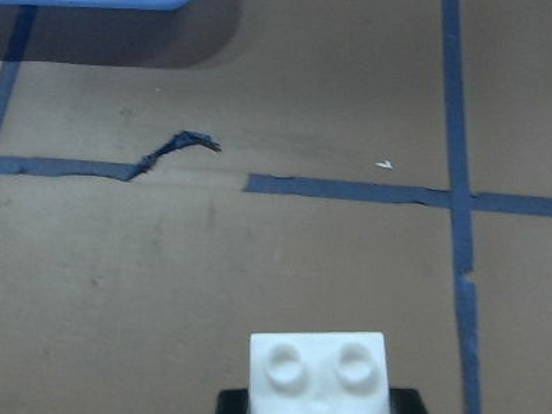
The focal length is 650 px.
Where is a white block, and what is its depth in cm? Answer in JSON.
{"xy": [318, 385], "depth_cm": 14.9}
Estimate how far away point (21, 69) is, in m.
0.350
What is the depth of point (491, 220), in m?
0.310
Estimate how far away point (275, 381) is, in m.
0.148
